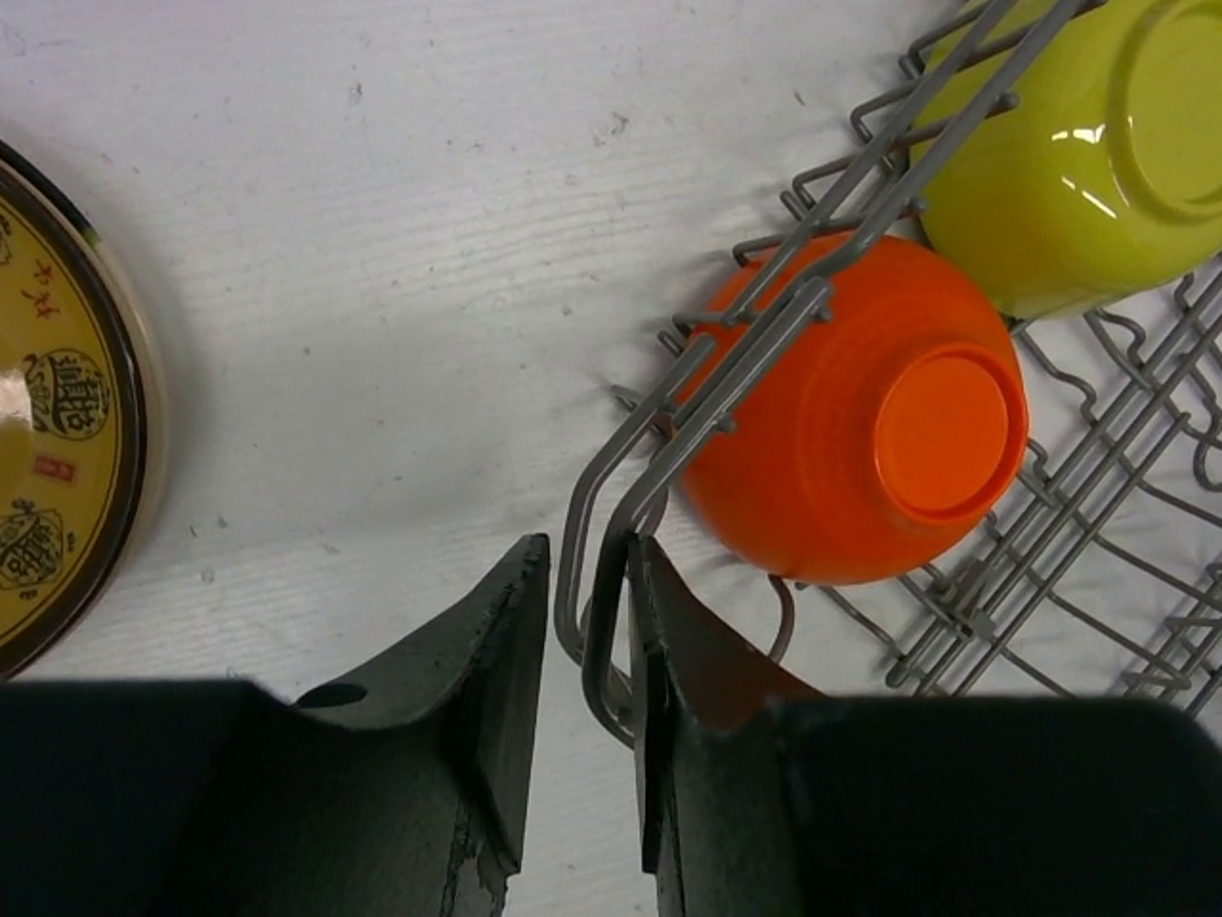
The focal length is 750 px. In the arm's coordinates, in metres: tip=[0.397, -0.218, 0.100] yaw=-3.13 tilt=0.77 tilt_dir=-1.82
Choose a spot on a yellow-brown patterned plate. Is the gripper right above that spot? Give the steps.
Yellow-brown patterned plate: pixel (79, 367)
Going straight down, the gripper lands at: (582, 587)
Gap right in the picture ≈ -0.112 m
Gap up in the picture ≈ 0.043 m
Picture right, in the arm's axes = (cos(yaw), sin(yaw)) = (cos(-3.13), sin(-3.13)) = (-1.000, -0.012)
Picture up, in the arm's axes = (-sin(yaw), cos(yaw)) = (0.012, -1.000)
Move = gap right × picture right + gap up × picture up = -0.112 × (-1.000, -0.012) + 0.043 × (0.012, -1.000) = (0.113, -0.042) m
Target = tip + move = (0.397, -0.218) + (0.113, -0.042) = (0.510, -0.260) m
Length of the move = √(0.113² + (-0.042)²) = 0.121 m
Lined up (within 0.02 m)? 0.121 ≥ 0.02, so no
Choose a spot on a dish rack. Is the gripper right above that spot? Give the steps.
Dish rack: pixel (1148, 409)
Going straight down, the gripper lands at: (582, 587)
Gap right in the picture ≈ 0.240 m
Gap up in the picture ≈ 0.033 m
Picture right, in the arm's axes = (cos(yaw), sin(yaw)) = (cos(-3.13), sin(-3.13)) = (-1.000, -0.012)
Picture up, in the arm's axes = (-sin(yaw), cos(yaw)) = (0.012, -1.000)
Move = gap right × picture right + gap up × picture up = 0.240 × (-1.000, -0.012) + 0.033 × (0.012, -1.000) = (-0.240, -0.036) m
Target = tip + move = (0.397, -0.218) + (-0.240, -0.036) = (0.157, -0.254) m
Length of the move = √((-0.240)² + (-0.036)²) = 0.243 m
Lined up (within 0.02 m)? 0.243 ≥ 0.02, so no
